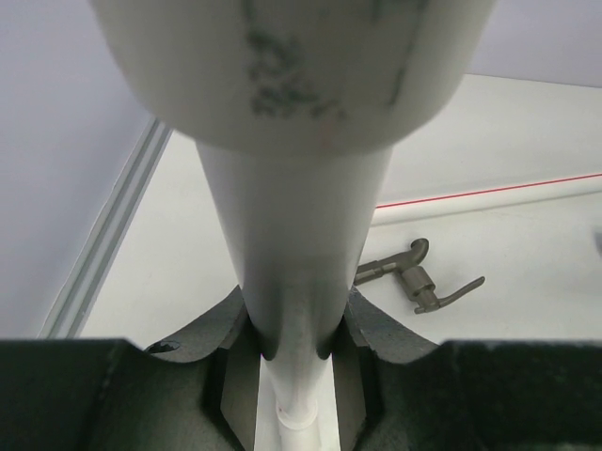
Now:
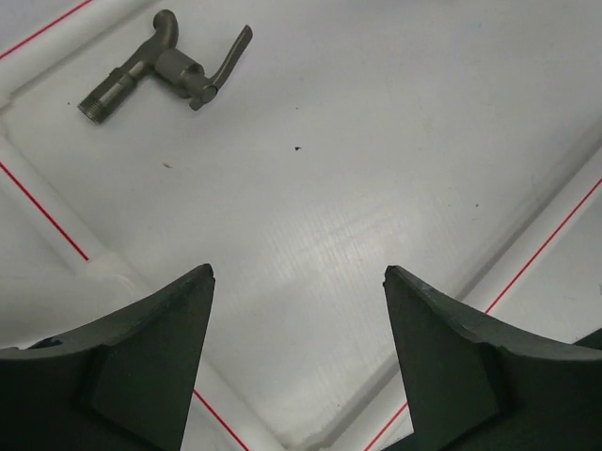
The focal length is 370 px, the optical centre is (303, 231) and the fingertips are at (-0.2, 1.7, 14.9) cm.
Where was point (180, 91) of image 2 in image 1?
[410, 295]
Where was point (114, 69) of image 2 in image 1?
[373, 260]
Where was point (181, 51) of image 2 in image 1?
[425, 270]
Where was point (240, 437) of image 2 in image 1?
out of view
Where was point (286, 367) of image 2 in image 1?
out of view
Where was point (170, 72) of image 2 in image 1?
[412, 282]
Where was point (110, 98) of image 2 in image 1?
[363, 276]
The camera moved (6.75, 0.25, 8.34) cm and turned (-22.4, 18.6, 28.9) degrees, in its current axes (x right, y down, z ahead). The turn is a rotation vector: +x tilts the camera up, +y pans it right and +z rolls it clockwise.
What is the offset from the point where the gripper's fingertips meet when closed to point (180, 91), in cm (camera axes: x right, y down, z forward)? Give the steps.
Match in image 1: (410, 295)
Lens distortion: small
Corrected for the turn = (410, 295) rotated by (22.4, -18.6, -28.9) degrees = (273, 124)
Disparity in x = 273 - 180 = 93 px
Pixels from centre = 273 - 303 = -30 px
Depth = (focal length * move right - pixels from centre * move ahead) / disparity = (370 * 6.75 - (-30) * 8.34) / 93 = (2497.5 - (-250.2)) / 93 = 2747.7 / 93 = 29.5 cm
Right of the camera ≈ -10.0 cm
Down from the camera ≈ -11.3 cm
From the fingertips = (right, down, depth) - fingertips = (-10.0, -11.3, 29.5) - (-0.2, 1.7, 14.9) = (-9.8, -13.0, 14.6) cm
If I closed now, would that point be between the fingertips? no
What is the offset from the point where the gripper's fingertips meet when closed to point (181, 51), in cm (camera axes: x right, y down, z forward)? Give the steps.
Match in image 1: (425, 270)
Lens distortion: small
Corrected for the turn = (425, 270) rotated by (22.4, -18.6, -28.9) degrees = (274, 94)
Disparity in x = 274 - 181 = 93 px
Pixels from centre = 274 - 303 = -29 px
Depth = (focal length * move right - pixels from centre * move ahead) / disparity = (370 * 6.75 - (-29) * 8.34) / 93 = (2497.5 - (-241.86)) / 93 = 2739.36 / 93 = 29.5 cm
Right of the camera ≈ -9.9 cm
Down from the camera ≈ -14.5 cm
From the fingertips = (right, down, depth) - fingertips = (-9.9, -14.5, 29.5) - (-0.2, 1.7, 14.9) = (-9.7, -16.2, 14.6) cm
If I closed now, would that point be between the fingertips? no
